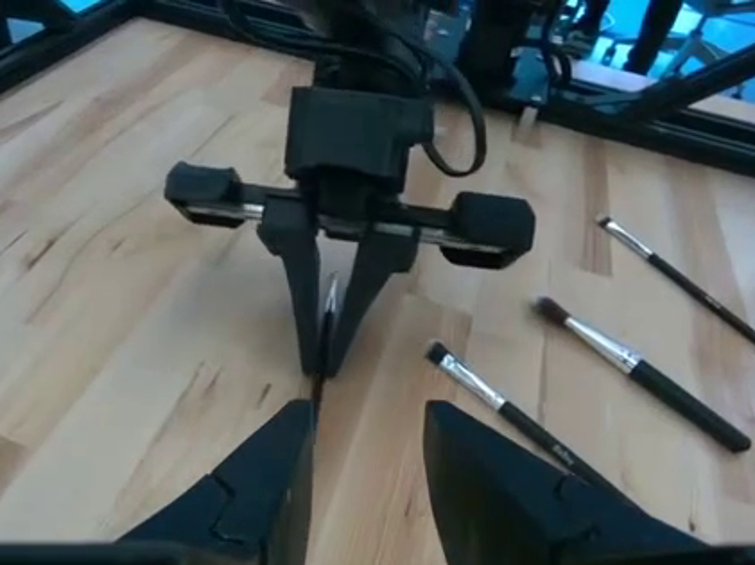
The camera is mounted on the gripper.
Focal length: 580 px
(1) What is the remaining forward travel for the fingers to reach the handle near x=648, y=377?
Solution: 20.2 cm.
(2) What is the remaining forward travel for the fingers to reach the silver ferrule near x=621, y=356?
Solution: 21.5 cm.
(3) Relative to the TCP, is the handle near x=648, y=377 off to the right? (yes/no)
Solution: Yes.
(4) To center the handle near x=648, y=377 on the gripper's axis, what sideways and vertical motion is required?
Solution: 17.5 cm right; 8.2 cm down.
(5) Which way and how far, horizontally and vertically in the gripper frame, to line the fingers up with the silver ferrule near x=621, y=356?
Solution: 16.5 cm right; 7.4 cm down.
